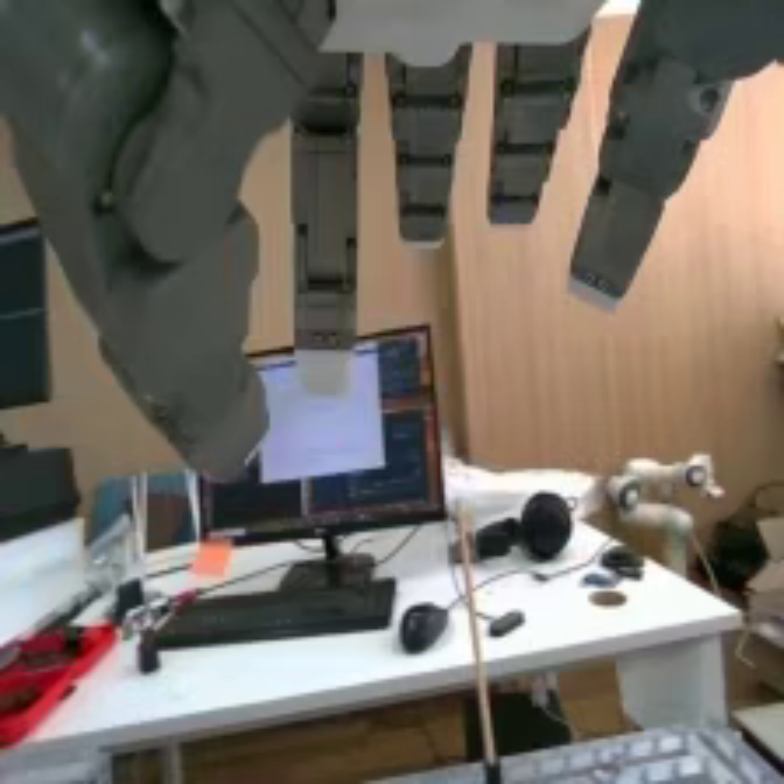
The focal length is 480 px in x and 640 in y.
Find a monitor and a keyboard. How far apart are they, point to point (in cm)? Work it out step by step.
Monitor: pixel (407, 488), depth: about 101.0 cm
Keyboard: pixel (348, 607), depth: about 84.4 cm
Difference across the image: about 17.2 cm
Depth difference = 101.0 - 84.4 = 16.6 cm
Distance = sqrt(difference across the image^2 + depth difference^2) = sqrt(17.2^2 + 16.6^2) = 23.9 cm
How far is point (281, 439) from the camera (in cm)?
105.2
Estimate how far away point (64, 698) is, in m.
0.711
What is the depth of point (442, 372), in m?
2.637
